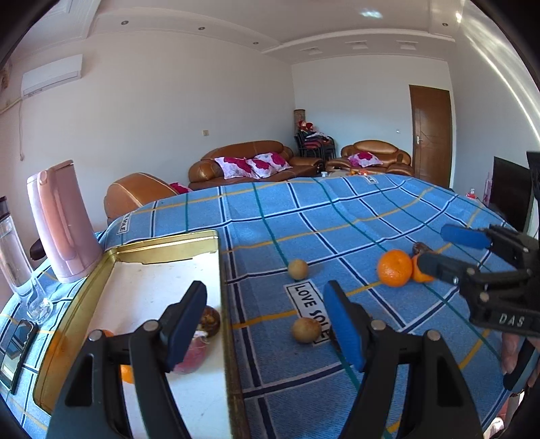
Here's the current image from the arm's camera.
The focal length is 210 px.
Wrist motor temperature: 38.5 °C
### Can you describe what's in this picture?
Black robot grippers reach over a table with a blue striped cloth, where a white-bottomed tray and several fruits sit, with leather sofas and pink cushions in the room behind.

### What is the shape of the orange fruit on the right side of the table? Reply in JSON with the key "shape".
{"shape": "round"}

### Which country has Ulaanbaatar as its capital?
Mongolia

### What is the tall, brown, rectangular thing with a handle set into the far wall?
a wooden door

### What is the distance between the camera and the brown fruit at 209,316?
17.9 cm

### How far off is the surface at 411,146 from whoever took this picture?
299.2 cm

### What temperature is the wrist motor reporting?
The wrist motor is at 38.5 °C.

